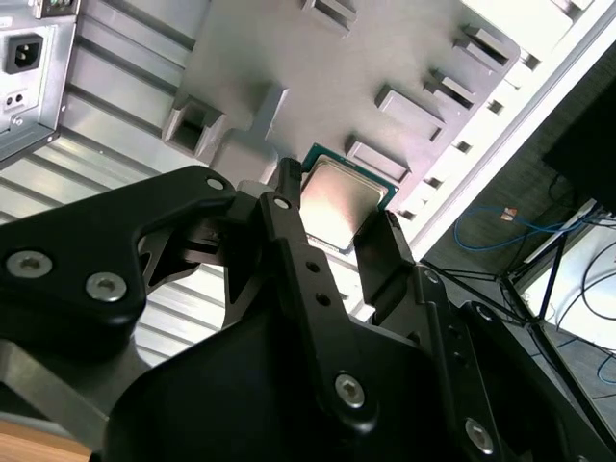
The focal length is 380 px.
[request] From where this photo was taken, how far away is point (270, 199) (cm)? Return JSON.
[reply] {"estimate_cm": 11.4}
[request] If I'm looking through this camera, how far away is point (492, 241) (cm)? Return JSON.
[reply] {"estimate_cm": 139.3}
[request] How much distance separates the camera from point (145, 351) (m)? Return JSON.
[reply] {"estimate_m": 0.481}
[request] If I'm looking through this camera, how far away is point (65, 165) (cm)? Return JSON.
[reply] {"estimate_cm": 34.7}
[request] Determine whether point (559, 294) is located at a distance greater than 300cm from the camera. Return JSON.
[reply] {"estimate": false}
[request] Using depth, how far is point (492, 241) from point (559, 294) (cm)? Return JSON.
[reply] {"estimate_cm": 29.0}
